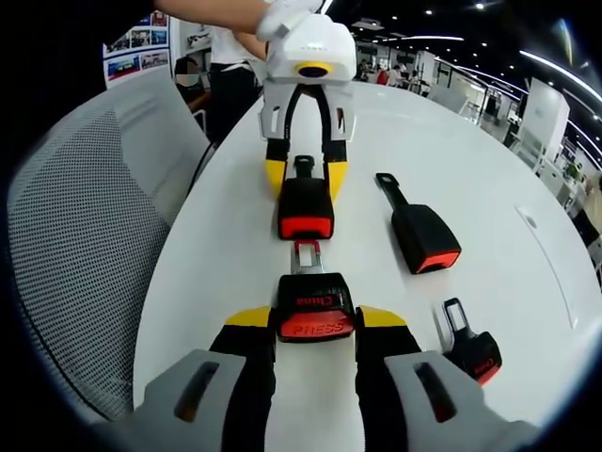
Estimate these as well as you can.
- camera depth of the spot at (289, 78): 14 centimetres
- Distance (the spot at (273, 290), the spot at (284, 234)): 5 centimetres
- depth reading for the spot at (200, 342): 12 centimetres
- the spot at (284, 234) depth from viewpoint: 18 centimetres
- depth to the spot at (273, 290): 15 centimetres
